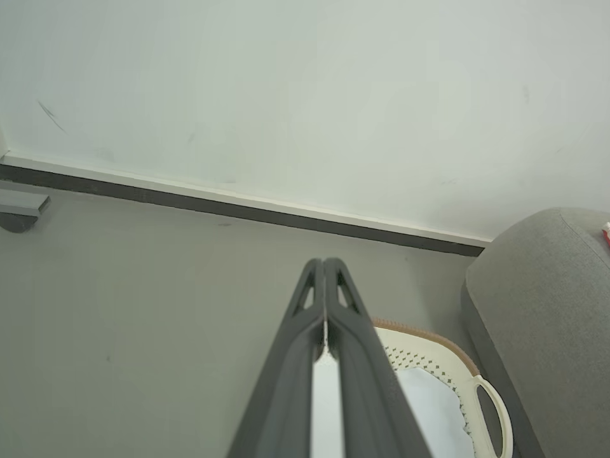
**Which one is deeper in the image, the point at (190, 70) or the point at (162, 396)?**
the point at (190, 70)

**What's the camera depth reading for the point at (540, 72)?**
about 22.5 inches

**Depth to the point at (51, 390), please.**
about 16.6 inches

